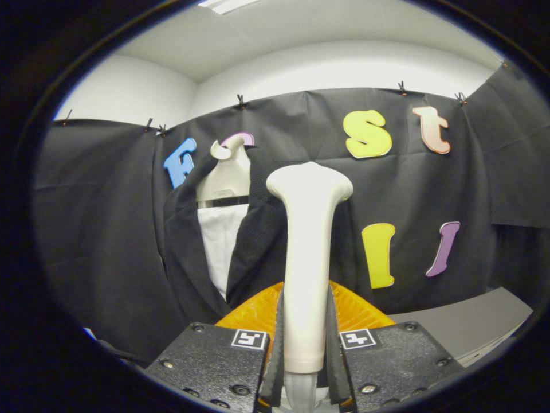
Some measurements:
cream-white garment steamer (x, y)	(307, 241)
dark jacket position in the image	(188, 252)
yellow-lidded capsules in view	False
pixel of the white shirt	(220, 241)
